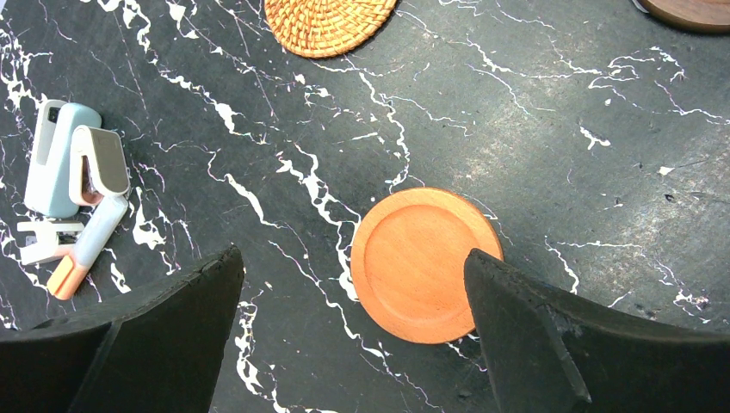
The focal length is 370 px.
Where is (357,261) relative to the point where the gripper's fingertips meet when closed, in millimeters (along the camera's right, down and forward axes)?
(2, 14, 81)

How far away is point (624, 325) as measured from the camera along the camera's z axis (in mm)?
73

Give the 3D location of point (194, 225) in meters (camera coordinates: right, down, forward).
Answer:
(-0.130, 0.013, 0.293)

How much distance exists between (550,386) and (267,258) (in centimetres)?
21.0

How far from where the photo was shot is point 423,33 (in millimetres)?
227

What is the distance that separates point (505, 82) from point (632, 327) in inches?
6.61

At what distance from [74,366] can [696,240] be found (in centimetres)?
23.4

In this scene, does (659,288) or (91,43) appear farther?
(91,43)

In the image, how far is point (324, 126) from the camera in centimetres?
25.1

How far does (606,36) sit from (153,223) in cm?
33.9

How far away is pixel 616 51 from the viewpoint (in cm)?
18.7

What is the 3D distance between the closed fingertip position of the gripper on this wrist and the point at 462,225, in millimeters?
85

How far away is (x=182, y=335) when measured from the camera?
0.095m

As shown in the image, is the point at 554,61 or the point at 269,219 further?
the point at 269,219

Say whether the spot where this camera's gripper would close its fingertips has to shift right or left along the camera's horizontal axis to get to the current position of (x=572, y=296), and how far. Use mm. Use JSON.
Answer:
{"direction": "right", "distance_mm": 58}

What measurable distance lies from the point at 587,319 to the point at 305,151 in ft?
0.680

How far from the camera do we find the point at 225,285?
0.417ft

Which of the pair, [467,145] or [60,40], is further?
[60,40]

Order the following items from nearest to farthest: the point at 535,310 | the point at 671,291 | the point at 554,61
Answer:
the point at 535,310
the point at 671,291
the point at 554,61

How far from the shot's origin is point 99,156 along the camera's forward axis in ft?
1.006

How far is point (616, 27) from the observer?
18.8cm

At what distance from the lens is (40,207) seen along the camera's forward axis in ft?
1.070

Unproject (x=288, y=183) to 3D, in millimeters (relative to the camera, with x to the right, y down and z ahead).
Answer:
(-48, -18, 261)

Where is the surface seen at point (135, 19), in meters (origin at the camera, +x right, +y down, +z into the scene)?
(-0.200, -0.171, 0.330)

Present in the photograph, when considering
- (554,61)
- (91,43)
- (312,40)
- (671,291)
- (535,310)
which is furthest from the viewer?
(91,43)

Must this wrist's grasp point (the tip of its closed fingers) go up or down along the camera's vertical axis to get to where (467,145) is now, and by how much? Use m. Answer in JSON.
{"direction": "up", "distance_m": 0.055}

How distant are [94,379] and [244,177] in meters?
0.224
